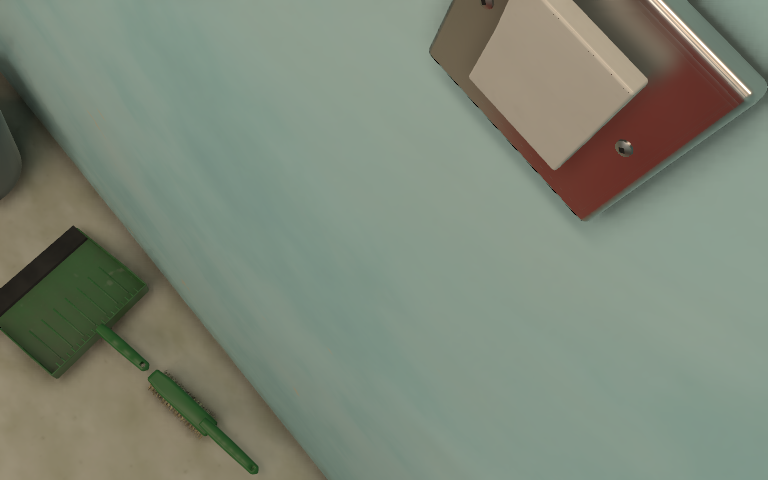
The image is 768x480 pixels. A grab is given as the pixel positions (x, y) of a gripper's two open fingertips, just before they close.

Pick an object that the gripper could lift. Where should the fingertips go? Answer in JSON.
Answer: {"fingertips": [[111, 353], [118, 329]]}

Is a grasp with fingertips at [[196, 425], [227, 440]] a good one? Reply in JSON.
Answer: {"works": false, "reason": "too_narrow"}

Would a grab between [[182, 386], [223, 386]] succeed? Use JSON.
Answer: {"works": false, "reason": "finger_hits_object"}

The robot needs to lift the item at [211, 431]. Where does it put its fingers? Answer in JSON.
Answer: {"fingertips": [[193, 434], [214, 412]]}

